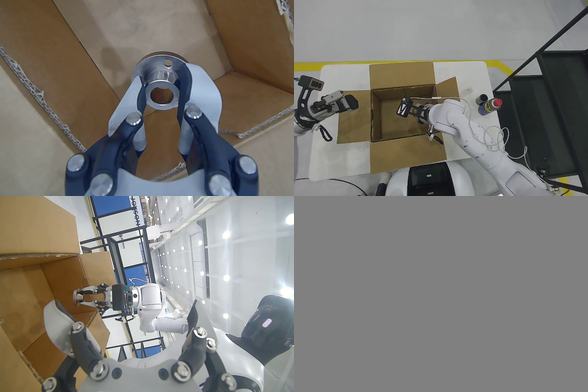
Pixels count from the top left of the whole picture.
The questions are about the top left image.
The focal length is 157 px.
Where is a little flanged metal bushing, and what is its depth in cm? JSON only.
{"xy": [159, 96], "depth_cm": 12.8}
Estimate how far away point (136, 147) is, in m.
0.088
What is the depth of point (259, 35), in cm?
18.0
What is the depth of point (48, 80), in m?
0.149
